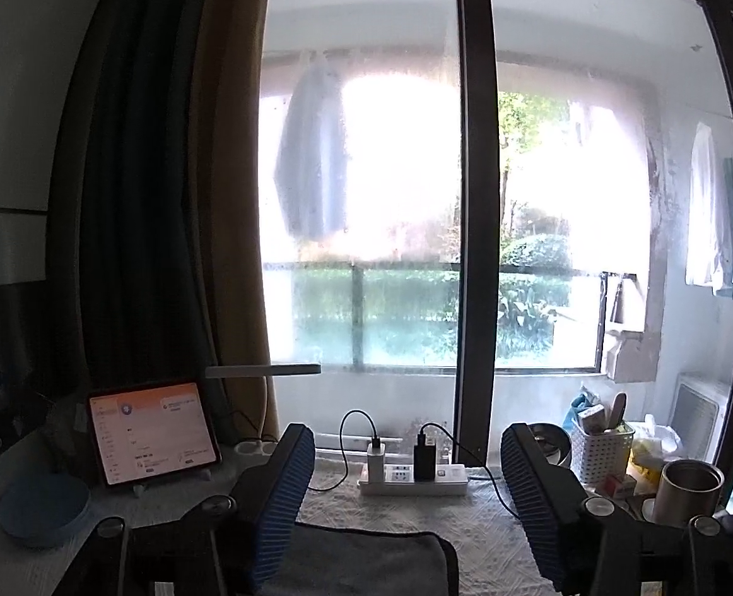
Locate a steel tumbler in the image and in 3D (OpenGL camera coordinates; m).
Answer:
(686, 491), at (0.356, -0.214, -0.284)

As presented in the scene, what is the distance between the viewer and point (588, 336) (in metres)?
0.782

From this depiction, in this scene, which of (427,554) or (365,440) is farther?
(365,440)

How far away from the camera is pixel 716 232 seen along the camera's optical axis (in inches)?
28.37

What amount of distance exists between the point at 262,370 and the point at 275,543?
16.93 inches

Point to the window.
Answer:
(476, 166)

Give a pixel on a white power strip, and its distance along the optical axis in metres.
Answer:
[406,481], 0.618 metres

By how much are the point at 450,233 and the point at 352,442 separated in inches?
19.95

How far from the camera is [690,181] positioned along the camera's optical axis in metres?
0.716

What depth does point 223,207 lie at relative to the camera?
2.172ft

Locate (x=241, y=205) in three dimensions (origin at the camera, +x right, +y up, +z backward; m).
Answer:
(-0.224, 0.165, -0.656)

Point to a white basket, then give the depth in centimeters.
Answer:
(601, 456), 53.2 centimeters

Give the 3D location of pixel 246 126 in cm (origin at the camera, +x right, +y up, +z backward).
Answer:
(-22.0, 30.9, -63.2)

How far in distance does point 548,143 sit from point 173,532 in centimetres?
89.0

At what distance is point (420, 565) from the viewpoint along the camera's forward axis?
417 mm

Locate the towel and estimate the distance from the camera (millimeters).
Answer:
[361,584], 386 millimeters

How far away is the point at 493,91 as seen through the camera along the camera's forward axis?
71.0 centimetres

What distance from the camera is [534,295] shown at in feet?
2.546

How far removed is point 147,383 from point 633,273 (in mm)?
1074

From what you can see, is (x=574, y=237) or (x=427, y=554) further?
(x=574, y=237)

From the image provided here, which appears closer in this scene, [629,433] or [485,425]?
[629,433]

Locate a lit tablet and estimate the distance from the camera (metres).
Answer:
(151, 437), 0.609 metres

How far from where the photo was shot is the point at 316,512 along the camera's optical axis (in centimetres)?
55.9
